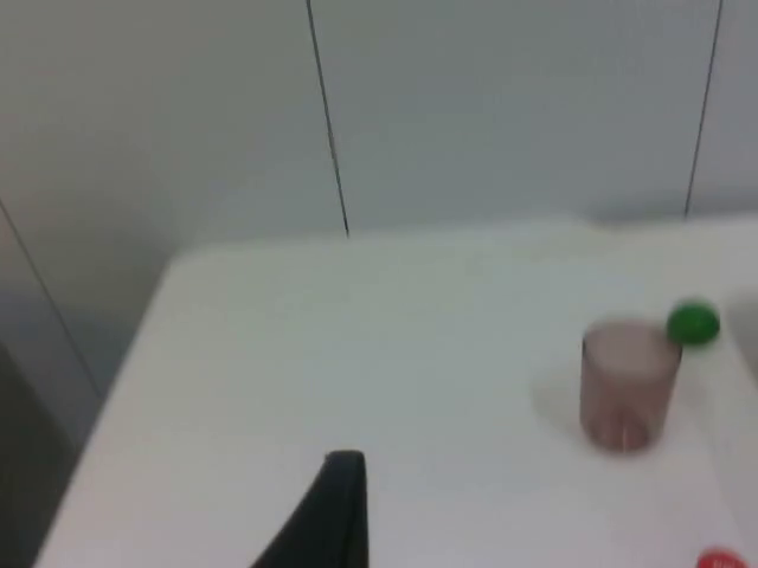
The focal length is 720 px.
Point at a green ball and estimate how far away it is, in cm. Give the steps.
Position in the image: (693, 324)
Opposite edges: (693, 301), (693, 344)
Size in the image = 344 - 301 = 43 px
Real size: about 4.0 cm
Depth = focal length * real size / size in the image = 720 * 4.0 / 43 = 67.0 cm
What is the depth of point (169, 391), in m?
0.694
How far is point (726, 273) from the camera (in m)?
0.753
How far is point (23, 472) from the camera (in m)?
1.186
